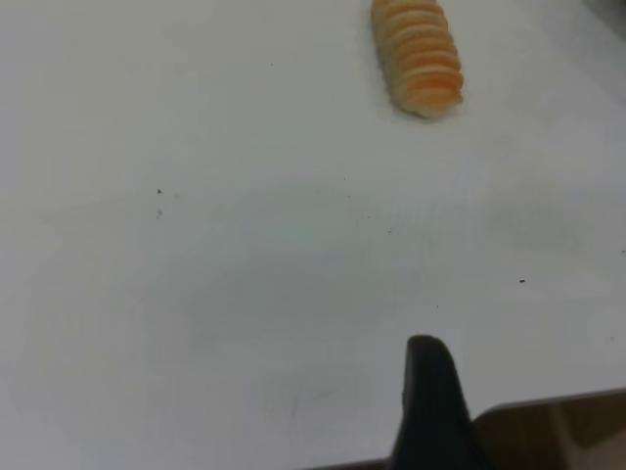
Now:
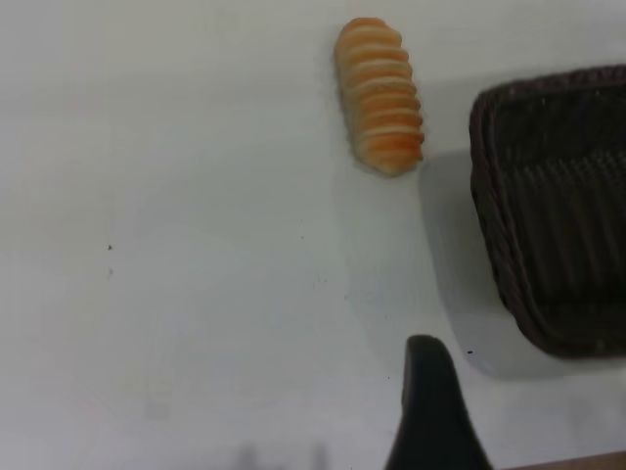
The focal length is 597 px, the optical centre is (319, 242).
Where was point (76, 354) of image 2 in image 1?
[128, 285]
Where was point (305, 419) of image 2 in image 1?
[354, 344]
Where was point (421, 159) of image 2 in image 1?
[461, 101]
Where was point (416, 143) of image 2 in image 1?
[455, 84]
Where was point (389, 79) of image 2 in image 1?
[425, 27]
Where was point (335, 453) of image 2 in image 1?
[386, 377]
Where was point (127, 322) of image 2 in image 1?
[177, 256]
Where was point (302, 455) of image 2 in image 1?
[352, 378]
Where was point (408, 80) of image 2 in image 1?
[444, 29]
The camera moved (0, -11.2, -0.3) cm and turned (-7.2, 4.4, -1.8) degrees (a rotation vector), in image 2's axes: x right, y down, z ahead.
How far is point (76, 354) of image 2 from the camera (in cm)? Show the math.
Match in image 1: (128, 285)
Lens distortion: small
Corrected for the turn = (128, 285) rotated by (7.2, -4.4, 1.8) degrees = (76, 203)
Disparity in y = 203 - 354 = -151 px
Pixels from centre = 203 - 242 = -39 px
Depth = (focal length × move down - pixels from centre × move ahead) / disparity = (597 × (-11.2) - (-39) × (-0.3)) / (-151) = (-6686.4 - 11.7) / (-151) = -6698.1 / (-151) = 44.4 cm
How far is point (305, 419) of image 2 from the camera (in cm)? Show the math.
Match in image 1: (354, 344)
Lens distortion: small
Corrected for the turn = (354, 344) rotated by (7.2, -4.4, 1.8) degrees = (306, 268)
Disparity in y = 268 - 419 = -151 px
Pixels from centre = 268 - 242 = 26 px
Depth = (focal length × move down - pixels from centre × move ahead) / disparity = (597 × (-11.2) - 26 × (-0.3)) / (-151) = (-6686.4 - (-7.8)) / (-151) = -6678.6 / (-151) = 44.2 cm
